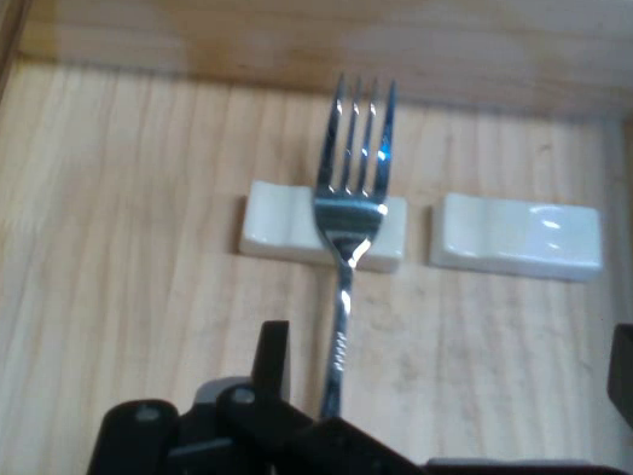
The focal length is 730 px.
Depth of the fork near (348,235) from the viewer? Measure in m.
Around 0.327 metres

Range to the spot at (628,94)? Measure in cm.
Around 36.1 centimetres

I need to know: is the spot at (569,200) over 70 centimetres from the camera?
No

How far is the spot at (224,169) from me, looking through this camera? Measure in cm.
Around 35.6 centimetres

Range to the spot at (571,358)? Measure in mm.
Around 334 millimetres

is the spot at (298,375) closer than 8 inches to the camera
No

